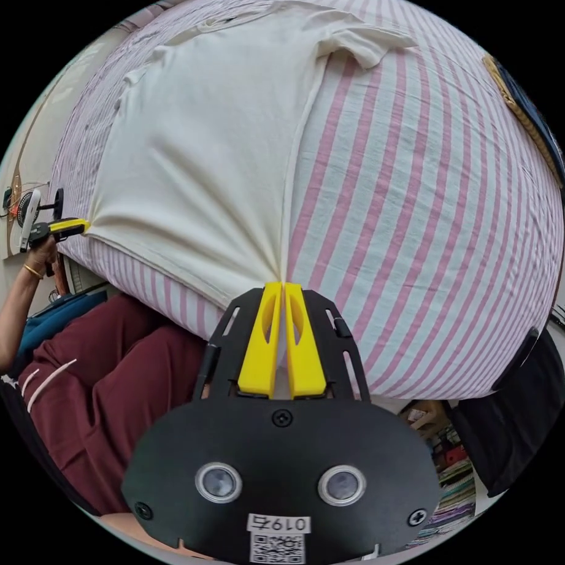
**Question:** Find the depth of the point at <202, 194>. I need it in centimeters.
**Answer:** It's 17.8 cm away.

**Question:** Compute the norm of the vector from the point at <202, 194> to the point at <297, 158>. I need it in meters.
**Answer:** It comes to 0.118 m.

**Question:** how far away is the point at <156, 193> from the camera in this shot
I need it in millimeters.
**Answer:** That's 191 mm.

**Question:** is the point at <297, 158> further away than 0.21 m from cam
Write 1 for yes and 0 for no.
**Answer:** 0

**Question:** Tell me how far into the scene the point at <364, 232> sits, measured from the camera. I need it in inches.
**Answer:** 6.4 in.

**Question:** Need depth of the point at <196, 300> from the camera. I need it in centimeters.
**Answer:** I'd estimate 22.2 cm.

